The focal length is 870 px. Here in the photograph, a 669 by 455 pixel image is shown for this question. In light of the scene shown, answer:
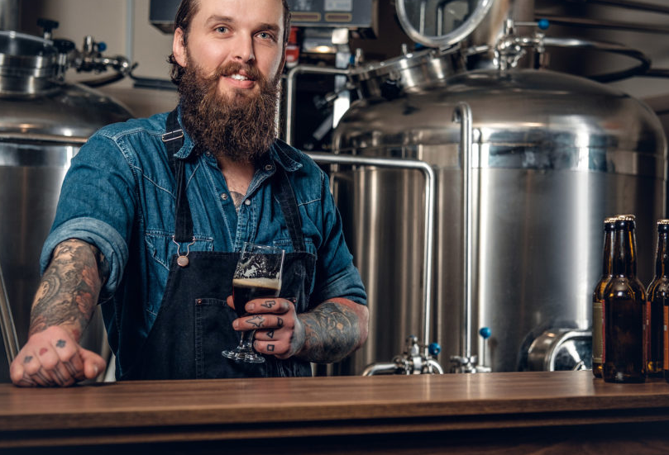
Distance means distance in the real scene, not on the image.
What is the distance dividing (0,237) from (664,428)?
2394mm

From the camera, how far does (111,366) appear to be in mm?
3347

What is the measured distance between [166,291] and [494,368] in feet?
5.45

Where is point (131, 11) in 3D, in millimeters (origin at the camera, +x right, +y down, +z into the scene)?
(-1094, -1161, 4663)

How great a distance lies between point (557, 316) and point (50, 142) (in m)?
1.74

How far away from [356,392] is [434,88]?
2233mm

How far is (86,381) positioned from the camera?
1252mm

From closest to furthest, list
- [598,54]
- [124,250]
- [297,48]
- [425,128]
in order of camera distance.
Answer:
1. [124,250]
2. [425,128]
3. [297,48]
4. [598,54]

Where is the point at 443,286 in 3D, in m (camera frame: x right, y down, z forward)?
(0.38, 0.21, 3.00)

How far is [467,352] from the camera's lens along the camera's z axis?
2.84 metres

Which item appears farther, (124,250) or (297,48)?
(297,48)

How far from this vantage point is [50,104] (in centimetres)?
320

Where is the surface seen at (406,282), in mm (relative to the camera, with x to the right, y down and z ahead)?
(254, 193, 3073)

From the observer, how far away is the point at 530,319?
116 inches

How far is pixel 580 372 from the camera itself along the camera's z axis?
5.28ft

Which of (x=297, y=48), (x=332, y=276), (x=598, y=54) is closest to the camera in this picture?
(x=332, y=276)

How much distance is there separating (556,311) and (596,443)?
178 cm

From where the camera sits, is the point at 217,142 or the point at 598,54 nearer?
the point at 217,142

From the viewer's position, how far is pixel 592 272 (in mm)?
2985

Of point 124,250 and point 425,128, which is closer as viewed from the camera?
point 124,250

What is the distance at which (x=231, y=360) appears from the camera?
1573 mm

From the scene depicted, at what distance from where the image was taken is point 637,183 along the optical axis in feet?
10.3

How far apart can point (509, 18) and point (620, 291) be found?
2429 mm
